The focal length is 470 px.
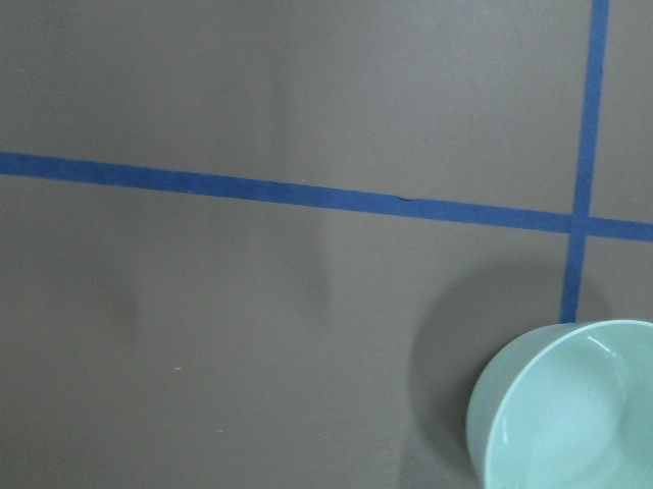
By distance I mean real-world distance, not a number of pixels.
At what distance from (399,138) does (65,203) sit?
0.528 feet

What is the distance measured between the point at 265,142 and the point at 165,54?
6.0 cm

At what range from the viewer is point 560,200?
0.816ft

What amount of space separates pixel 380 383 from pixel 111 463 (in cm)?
13.5

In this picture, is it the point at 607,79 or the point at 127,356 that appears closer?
the point at 127,356

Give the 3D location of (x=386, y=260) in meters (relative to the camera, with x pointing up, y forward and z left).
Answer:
(-0.007, 0.238, -0.030)

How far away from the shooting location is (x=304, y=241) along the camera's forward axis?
232 millimetres

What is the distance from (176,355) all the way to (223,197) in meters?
0.079

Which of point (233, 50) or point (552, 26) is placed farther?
point (552, 26)

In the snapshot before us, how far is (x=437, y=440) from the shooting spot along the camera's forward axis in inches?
9.67

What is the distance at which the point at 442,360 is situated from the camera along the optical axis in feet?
0.801

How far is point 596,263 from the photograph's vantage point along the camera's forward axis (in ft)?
0.830

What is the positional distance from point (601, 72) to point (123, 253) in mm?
259

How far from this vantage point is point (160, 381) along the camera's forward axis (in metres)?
0.227

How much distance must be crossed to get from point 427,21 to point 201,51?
0.365 feet

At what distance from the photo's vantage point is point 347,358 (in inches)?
9.35

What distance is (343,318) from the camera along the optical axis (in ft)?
0.775

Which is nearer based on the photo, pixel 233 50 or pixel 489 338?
pixel 233 50

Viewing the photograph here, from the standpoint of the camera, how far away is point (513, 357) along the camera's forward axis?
21.9cm

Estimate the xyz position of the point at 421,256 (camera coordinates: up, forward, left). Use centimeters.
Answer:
(-0.5, 24.0, -4.8)

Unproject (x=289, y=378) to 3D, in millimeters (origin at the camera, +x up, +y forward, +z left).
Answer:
(-65, 234, 18)
